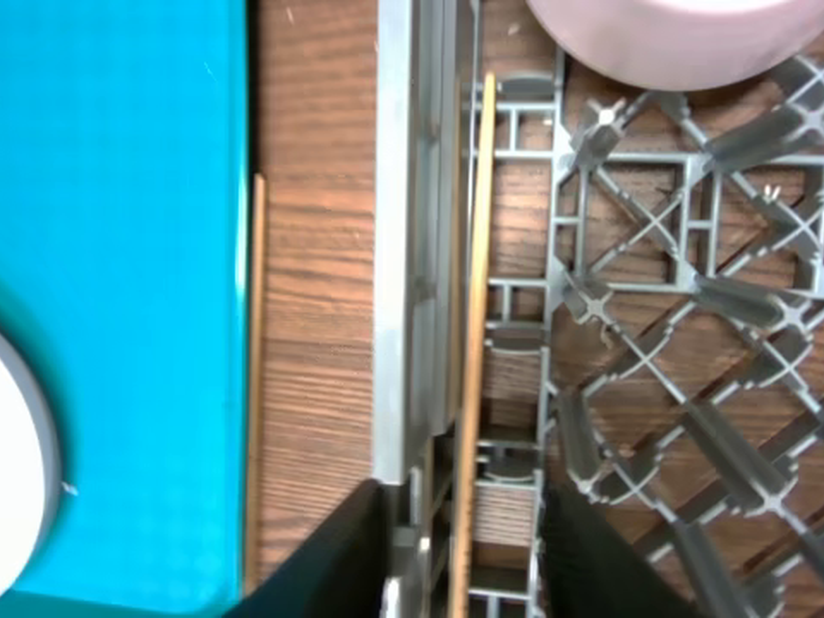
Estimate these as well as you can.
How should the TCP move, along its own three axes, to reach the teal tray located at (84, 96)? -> 18.4 cm left, then 5.3 cm up, then 21.1 cm forward
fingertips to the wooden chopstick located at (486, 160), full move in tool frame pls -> 0.8 cm right, then 3.2 cm up, then 15.5 cm forward
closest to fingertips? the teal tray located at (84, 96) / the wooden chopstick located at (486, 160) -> wooden chopstick
